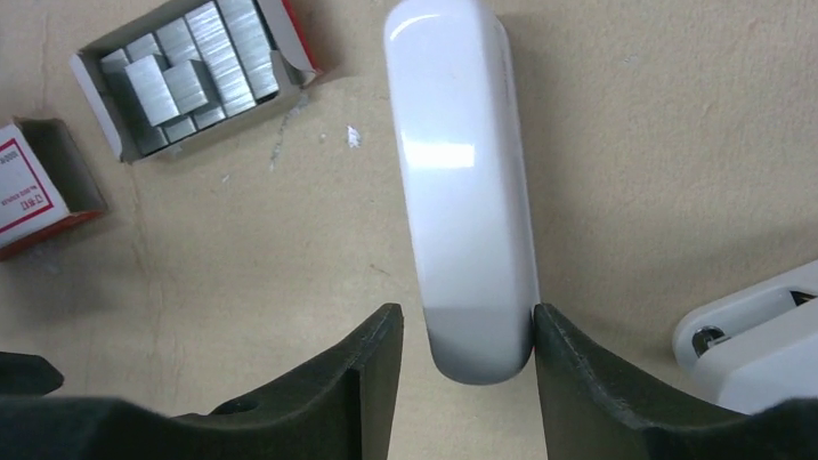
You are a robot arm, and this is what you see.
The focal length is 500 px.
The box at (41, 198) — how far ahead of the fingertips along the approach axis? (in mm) 50
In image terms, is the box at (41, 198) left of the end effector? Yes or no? Yes
